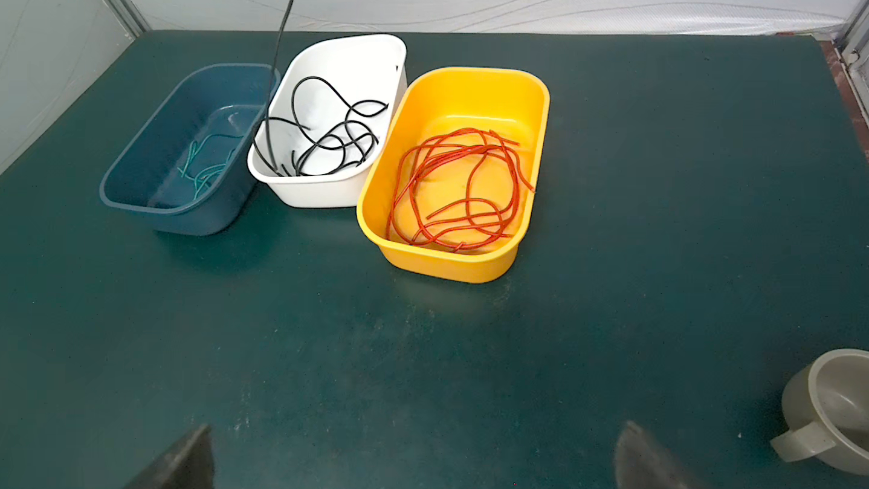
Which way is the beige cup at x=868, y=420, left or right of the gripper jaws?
right
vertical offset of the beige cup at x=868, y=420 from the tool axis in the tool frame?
down by 15.2 centimeters
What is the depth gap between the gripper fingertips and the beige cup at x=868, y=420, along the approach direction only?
12.1 centimeters
